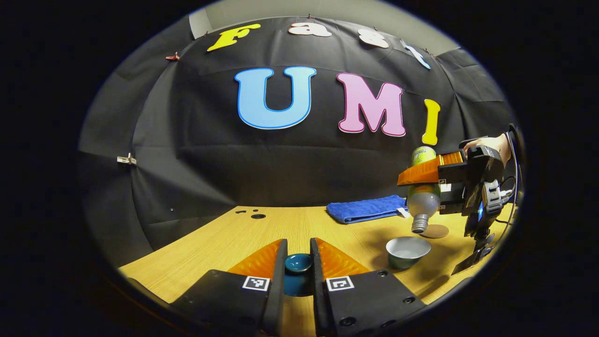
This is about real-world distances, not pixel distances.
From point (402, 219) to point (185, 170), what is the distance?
883 millimetres

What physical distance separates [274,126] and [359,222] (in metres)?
0.504

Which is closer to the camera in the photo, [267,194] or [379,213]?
[379,213]

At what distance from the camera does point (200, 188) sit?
0.562 m

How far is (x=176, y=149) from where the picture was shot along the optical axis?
1.648 feet

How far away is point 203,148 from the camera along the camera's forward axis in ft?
1.772

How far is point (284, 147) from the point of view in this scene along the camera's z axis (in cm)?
58.6

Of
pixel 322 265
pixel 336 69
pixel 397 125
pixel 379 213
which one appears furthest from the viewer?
pixel 397 125

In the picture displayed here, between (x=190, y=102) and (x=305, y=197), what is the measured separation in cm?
73.9

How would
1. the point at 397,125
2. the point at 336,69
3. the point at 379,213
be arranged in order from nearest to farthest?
the point at 379,213, the point at 336,69, the point at 397,125

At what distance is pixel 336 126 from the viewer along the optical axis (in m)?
0.580

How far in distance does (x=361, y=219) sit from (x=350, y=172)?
10.16 inches

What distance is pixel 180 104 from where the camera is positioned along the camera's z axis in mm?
469

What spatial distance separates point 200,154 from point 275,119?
0.364 metres

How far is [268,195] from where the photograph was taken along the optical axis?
64.0 centimetres

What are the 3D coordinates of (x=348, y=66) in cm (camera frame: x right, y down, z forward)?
(23.2, -55.9, 50.9)

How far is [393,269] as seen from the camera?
0.532 feet

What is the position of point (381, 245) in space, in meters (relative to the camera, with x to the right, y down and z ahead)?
(0.190, 0.193, 0.268)

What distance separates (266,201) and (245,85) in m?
0.576

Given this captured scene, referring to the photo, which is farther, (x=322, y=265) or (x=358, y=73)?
(x=358, y=73)

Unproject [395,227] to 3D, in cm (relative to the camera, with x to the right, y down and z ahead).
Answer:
(28.7, 18.9, 35.1)

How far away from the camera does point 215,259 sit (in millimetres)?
212

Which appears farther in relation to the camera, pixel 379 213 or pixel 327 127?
pixel 327 127
